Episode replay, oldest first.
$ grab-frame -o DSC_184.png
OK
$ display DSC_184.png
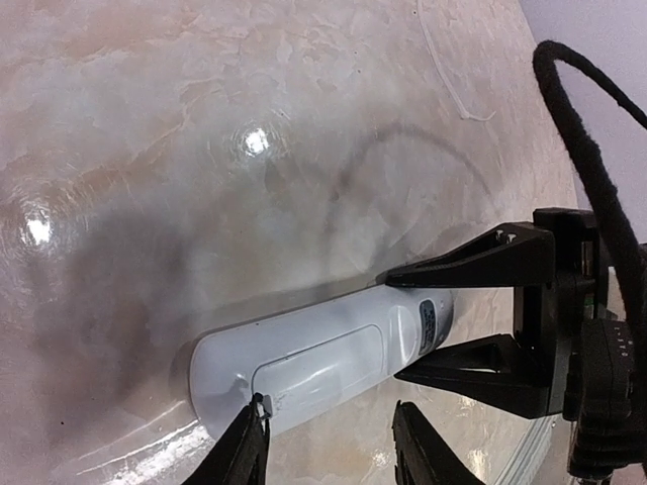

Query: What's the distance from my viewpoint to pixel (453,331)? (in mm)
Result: ~223 mm
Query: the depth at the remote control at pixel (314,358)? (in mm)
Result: ~124 mm
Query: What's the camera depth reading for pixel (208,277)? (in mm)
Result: ~124 mm
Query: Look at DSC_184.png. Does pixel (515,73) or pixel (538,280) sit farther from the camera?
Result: pixel (515,73)
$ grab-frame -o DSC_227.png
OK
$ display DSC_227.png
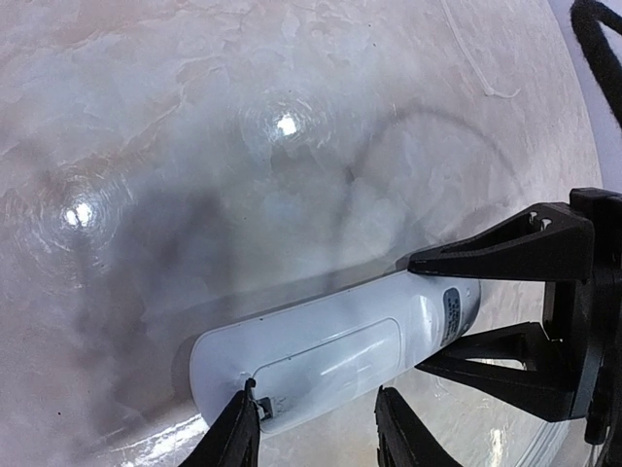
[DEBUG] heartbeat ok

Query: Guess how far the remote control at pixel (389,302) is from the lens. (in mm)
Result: ~127 mm
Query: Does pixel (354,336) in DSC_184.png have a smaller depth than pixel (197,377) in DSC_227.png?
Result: no
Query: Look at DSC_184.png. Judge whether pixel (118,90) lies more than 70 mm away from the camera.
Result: yes
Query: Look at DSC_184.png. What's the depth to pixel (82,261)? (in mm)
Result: ~97 mm
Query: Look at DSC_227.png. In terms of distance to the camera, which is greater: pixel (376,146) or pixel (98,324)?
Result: pixel (376,146)
